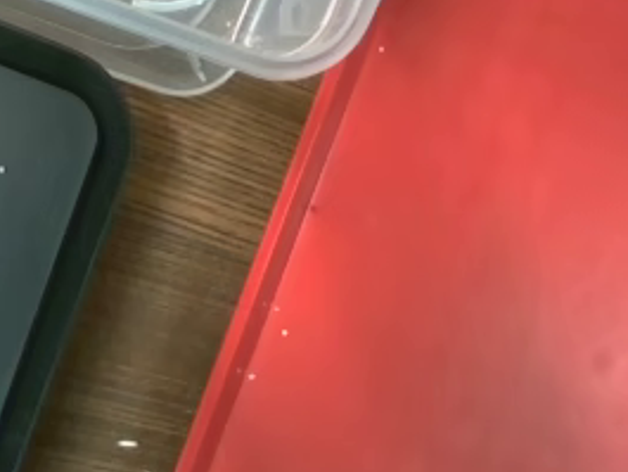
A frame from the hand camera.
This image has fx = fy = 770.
- What's the distance between the point at (344, 117) and the point at (318, 17)? I need it in centimetres. Return JSON.
- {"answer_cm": 10.3}
- Please give distance of the point at (404, 131) from the point at (562, 368). I need it in centimetres. Return JSON.
- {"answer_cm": 11.5}
- please estimate depth for the point at (550, 41)
I need it in centimetres. Return JSON.
- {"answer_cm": 28.8}
- How far off is the point at (344, 117) from whoever took this picture? I need it in centimetres. Return JSON.
- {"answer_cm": 27.0}
- So how far is the point at (212, 10) from the point at (550, 41)? I need it in centimetres. Return JSON.
- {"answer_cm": 12.7}
- Between the point at (318, 17) and the point at (404, 131), what's closest to the camera? Return JSON.
- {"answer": "point at (318, 17)"}
- Depth check: is the point at (562, 368) in front of the point at (212, 10) from the camera's point of view? Return JSON.
- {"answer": false}
